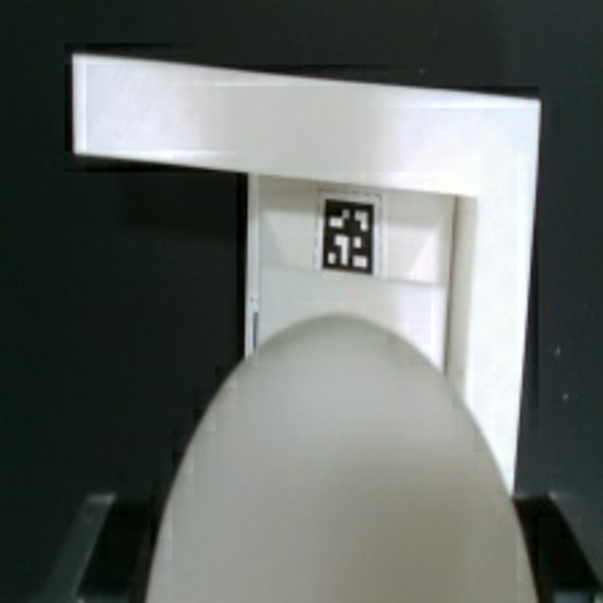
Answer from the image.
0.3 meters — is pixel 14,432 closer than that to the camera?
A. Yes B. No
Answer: A
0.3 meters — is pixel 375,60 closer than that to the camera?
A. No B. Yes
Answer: B
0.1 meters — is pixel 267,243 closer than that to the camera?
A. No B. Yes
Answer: A
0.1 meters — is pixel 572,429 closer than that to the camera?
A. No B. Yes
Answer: A
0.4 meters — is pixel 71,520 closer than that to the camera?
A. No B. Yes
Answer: B
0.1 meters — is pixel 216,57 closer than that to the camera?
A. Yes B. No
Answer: B
